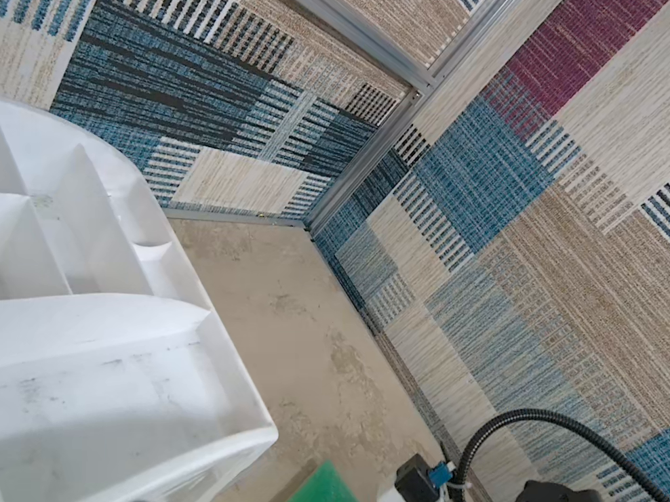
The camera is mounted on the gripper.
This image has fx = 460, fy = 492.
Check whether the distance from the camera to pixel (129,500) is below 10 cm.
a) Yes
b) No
b
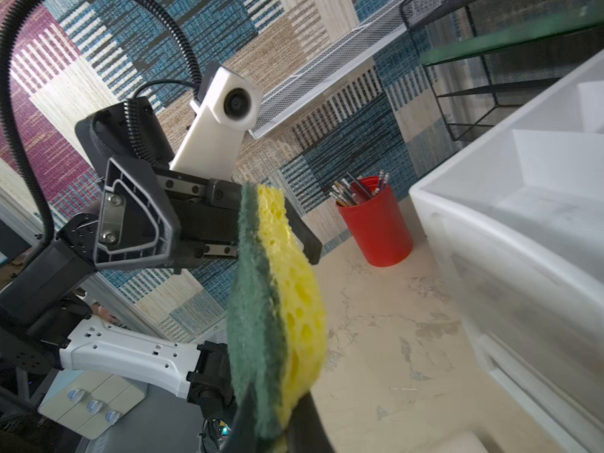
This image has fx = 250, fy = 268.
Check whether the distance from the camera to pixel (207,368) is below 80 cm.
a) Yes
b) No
a
